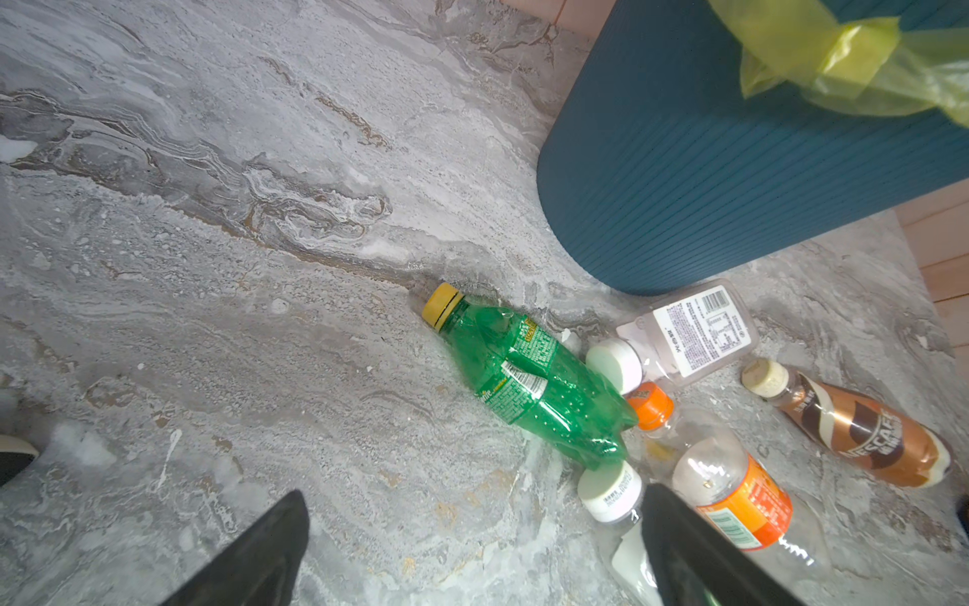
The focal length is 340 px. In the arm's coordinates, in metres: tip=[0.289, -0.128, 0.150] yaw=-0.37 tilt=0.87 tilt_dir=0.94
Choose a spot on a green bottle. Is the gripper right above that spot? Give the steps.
Green bottle: pixel (523, 373)
Going straight down, the gripper lands at: (408, 478)
Error right in the picture ≈ 0.062 m
Error up in the picture ≈ 0.057 m
Picture right, in the arm's axes = (cos(yaw), sin(yaw)) = (cos(-0.37), sin(-0.37)) = (0.932, -0.362)
Picture up, in the arm's axes = (-sin(yaw), cos(yaw)) = (0.362, 0.932)
Move = error right × picture right + error up × picture up = 0.062 × (0.932, -0.362) + 0.057 × (0.362, 0.932) = (0.078, 0.031) m
Goal = tip + move = (0.289, -0.128) + (0.078, 0.031) = (0.367, -0.097) m
Length of the move = √(0.078² + 0.031²) = 0.084 m
Lined up (within 0.02 m)? 0.084 ≥ 0.02, so no
